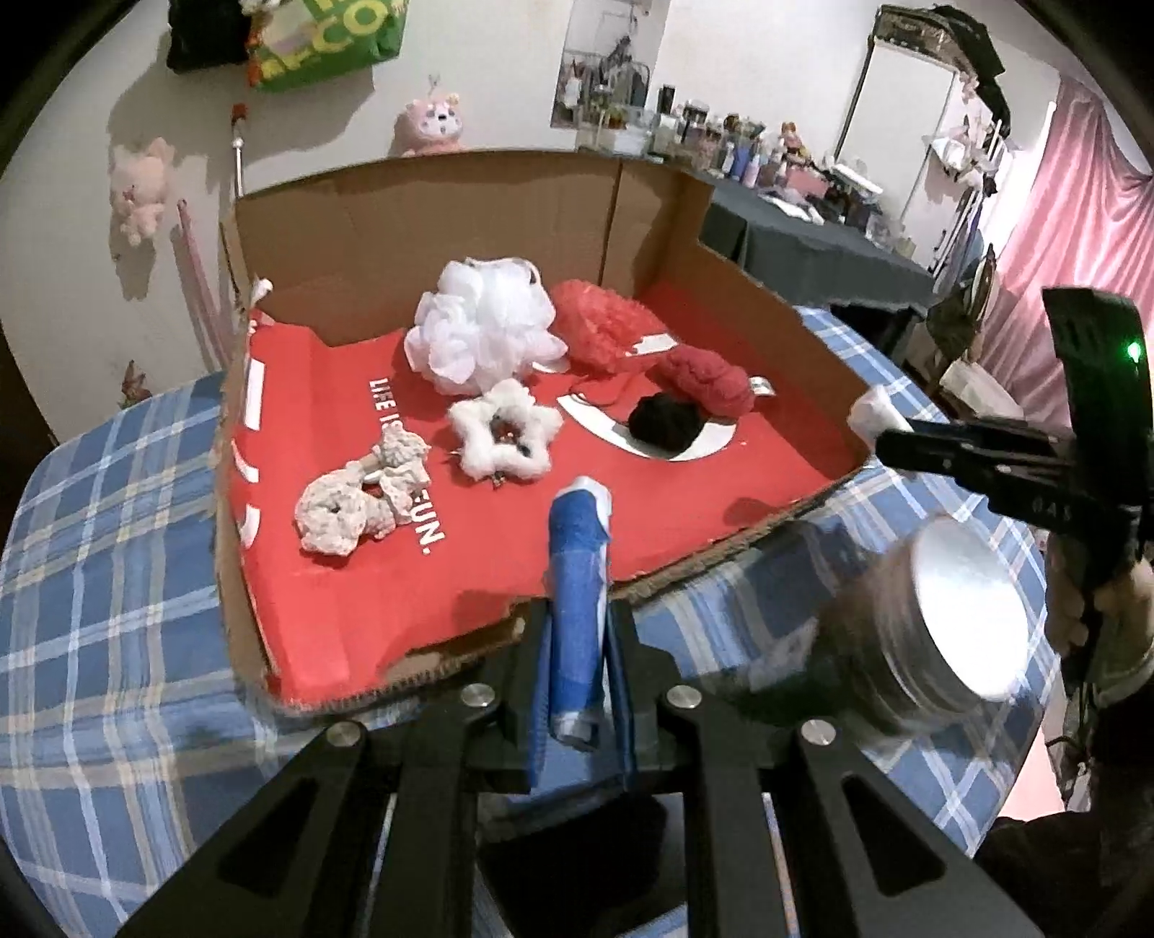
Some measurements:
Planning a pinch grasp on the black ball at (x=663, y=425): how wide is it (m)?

about 0.04 metres

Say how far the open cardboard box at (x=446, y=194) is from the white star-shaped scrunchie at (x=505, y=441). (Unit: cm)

about 18 centimetres

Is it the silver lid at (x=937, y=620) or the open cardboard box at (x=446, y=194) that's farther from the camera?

the open cardboard box

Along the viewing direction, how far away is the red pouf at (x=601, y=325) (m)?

about 0.28 metres

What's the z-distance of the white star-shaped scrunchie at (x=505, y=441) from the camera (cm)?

about 24 centimetres

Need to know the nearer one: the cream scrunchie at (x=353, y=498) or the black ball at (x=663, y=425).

the cream scrunchie

